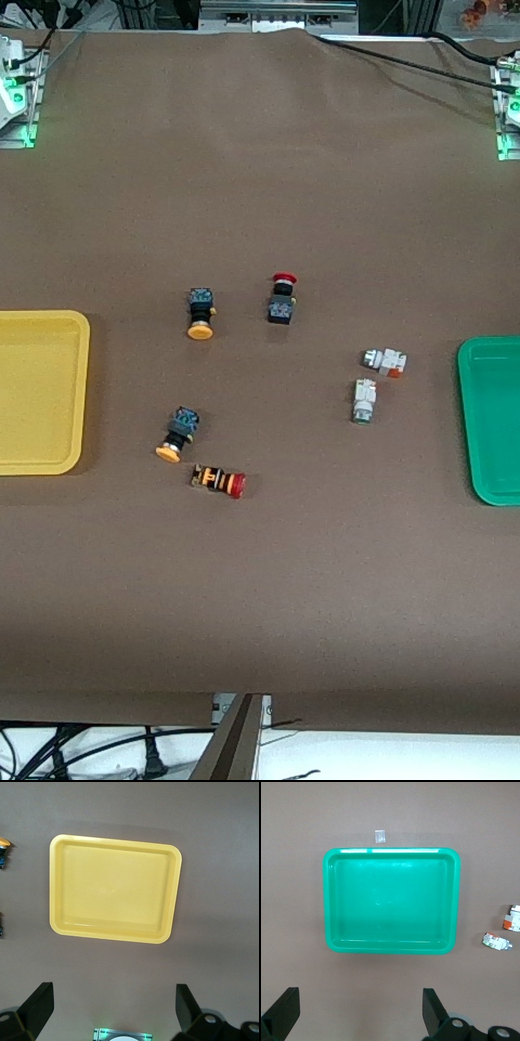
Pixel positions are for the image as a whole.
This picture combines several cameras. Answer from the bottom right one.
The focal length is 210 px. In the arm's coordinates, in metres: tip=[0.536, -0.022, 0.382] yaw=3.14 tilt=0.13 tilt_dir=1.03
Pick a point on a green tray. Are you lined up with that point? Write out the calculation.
Green tray: pixel (392, 900)
Going straight down, the gripper lands at: (381, 907)
Gap right in the picture ≈ 0.029 m
Gap up in the picture ≈ 0.017 m
Picture right, in the arm's axes = (cos(yaw), sin(yaw)) = (cos(3.14), sin(3.14)) = (-1.000, 0.002)
Picture up, in the arm's axes = (-sin(yaw), cos(yaw)) = (-0.002, -1.000)
Move = gap right × picture right + gap up × picture up = 0.029 × (-1.000, 0.002) + 0.017 × (-0.002, -1.000) = (-0.029, -0.017) m
New position = tip + move = (0.536, -0.022) + (-0.029, -0.017) = (0.507, -0.039) m
Length of the move = √((-0.029)² + (-0.017)²) = 0.034 m
Lined up (within 0.02 m)? 0.034 ≥ 0.02, so no
